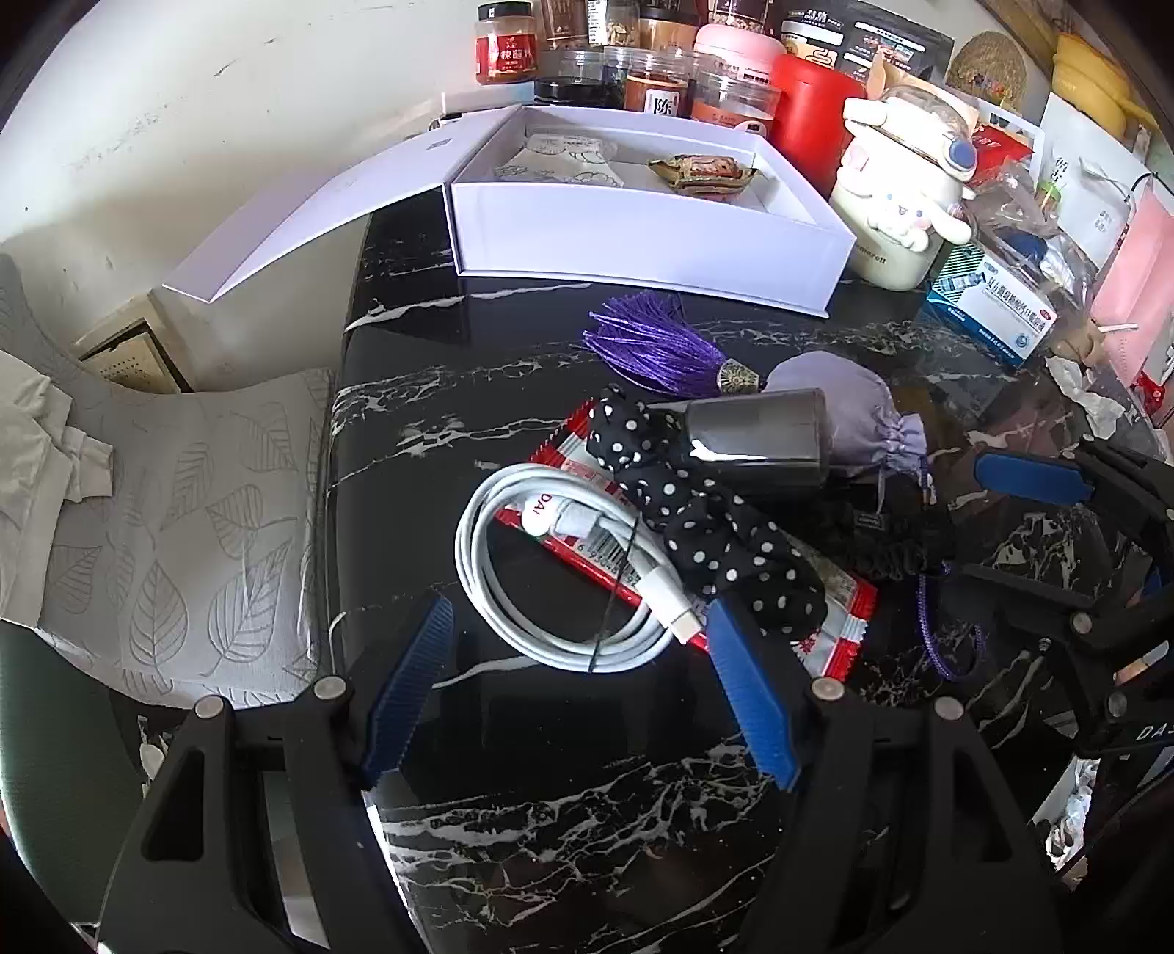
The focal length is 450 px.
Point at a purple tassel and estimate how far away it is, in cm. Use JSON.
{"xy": [646, 343], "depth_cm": 20.3}
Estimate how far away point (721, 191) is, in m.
0.28
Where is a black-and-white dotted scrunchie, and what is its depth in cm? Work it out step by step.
Position in the image: (723, 544)
Edge pixels: (667, 549), (731, 492)
Apparent span = √((731 - 667)² + (549 - 492)²) = 86 px
True span ≈ 2.6 cm
Distance from the camera = focal length × true span / apparent span = 450 × 2.6 / 86 = 13.6 cm
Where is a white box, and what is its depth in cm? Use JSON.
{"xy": [776, 246], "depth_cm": 20.6}
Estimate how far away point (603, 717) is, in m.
0.12
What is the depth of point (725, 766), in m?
0.12
